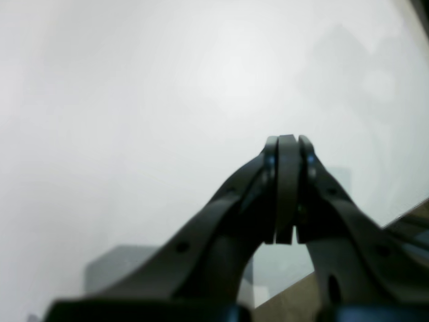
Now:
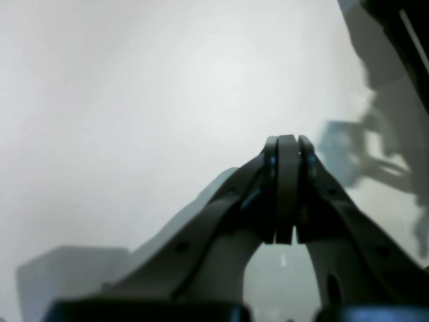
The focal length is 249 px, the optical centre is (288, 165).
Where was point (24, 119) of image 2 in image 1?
[7, 91]
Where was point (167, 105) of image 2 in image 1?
[133, 66]
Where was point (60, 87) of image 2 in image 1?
[33, 60]
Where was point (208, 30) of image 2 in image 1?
out of view
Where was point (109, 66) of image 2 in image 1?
[74, 35]
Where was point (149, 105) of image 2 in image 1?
[116, 68]
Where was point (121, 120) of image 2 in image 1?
[92, 84]
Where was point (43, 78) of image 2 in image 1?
[18, 52]
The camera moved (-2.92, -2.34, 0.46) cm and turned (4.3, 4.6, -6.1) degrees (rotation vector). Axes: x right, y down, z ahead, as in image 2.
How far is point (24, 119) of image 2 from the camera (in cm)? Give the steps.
Same point in image 1: (7, 91)
Lens distortion: too large to triangulate
Estimated depth ≈ 11.1 cm
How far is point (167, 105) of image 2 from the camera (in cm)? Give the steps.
Same point in image 1: (133, 66)
Lens distortion: small
Without the rotation = (133, 66) rotated by (-4.3, -4.6, 6.1) degrees = (120, 65)
Shift in x = 120 - 167 = -47 px
Pixels from centre = 120 - 288 = -168 px
Depth = (focal length · move right - pixels from centre · move ahead) / shift = (249 · (-2.92) - (-168) · 0.46) / (-47) = (-727.08 - (-77.28)) / (-47) = -649.8 / (-47) = 13.8 cm
